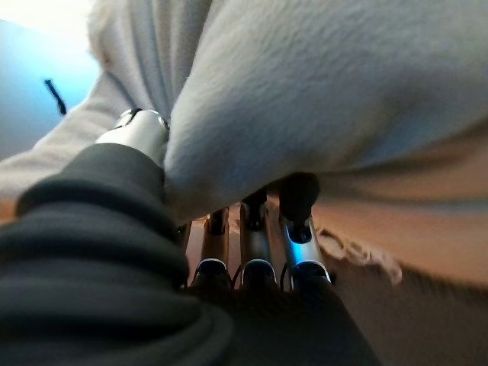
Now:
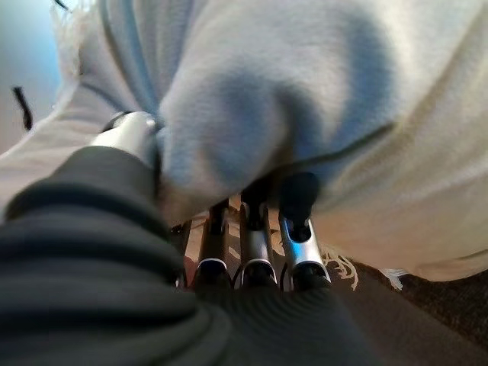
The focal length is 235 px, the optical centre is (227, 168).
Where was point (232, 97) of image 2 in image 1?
moved
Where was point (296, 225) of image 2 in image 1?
on the gripper
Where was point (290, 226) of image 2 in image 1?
on the gripper
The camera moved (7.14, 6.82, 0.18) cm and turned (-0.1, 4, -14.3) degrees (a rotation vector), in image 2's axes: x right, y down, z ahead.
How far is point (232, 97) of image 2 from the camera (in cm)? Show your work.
Same point in image 1: it moved, so can't triangulate
Estimated depth ≈ 6.8 cm
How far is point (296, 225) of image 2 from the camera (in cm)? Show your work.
Same point in image 1: it moves with the camera, so can't triangulate
Estimated depth ≈ 10.2 cm
